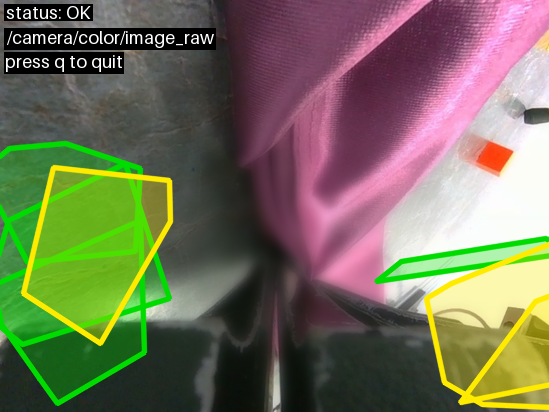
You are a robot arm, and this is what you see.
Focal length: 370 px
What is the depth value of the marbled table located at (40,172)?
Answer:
The camera is separated from the marbled table located at (40,172) by 0.070 m.
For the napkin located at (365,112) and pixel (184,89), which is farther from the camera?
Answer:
Of the napkin located at (365,112) and pixel (184,89), the one with the larger depth is the napkin located at (365,112).
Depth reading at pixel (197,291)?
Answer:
Along the camera's viewing axis, pixel (197,291) is 0.129 m out.
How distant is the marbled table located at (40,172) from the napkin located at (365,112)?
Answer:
A string stretched from the napkin located at (365,112) to the marbled table located at (40,172) would measure 0.082 m.
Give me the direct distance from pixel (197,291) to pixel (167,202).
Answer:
Measured point to point, pixel (197,291) and pixel (167,202) are 0.044 m apart.
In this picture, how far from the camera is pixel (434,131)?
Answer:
The range from the camera to pixel (434,131) is 0.112 m.
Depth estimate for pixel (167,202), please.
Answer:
The estimated depth of pixel (167,202) from the camera is 0.098 m.
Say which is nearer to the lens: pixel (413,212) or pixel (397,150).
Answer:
In the depth comparison of pixel (413,212) and pixel (397,150), the closer one is pixel (397,150).
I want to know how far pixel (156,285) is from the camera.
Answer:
The estimated depth of pixel (156,285) from the camera is 0.111 m.
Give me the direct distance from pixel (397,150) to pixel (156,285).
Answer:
The Euclidean distance from pixel (397,150) to pixel (156,285) measures 0.083 m.
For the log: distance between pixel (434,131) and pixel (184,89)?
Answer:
Pixel (434,131) and pixel (184,89) are 0.075 m apart.
